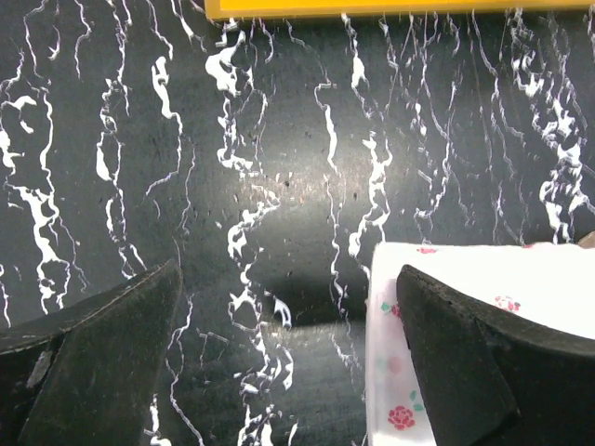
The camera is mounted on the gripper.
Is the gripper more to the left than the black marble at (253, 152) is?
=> Nope.
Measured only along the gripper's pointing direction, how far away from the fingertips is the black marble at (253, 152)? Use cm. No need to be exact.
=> The axial distance from the jaws to the black marble at (253, 152) is 17 cm.
